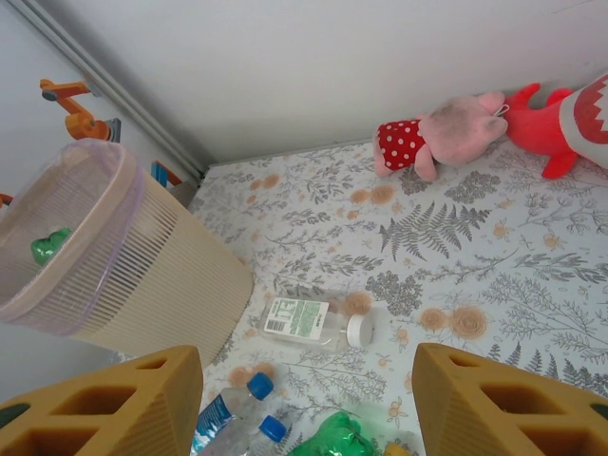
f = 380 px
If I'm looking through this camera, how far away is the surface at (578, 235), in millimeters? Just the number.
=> 434
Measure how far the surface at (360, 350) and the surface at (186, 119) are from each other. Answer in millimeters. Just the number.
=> 697
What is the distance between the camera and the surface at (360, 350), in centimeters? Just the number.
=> 48.7
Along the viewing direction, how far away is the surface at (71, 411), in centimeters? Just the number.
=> 6.7
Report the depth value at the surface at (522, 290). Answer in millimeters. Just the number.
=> 431
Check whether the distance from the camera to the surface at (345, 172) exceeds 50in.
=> no
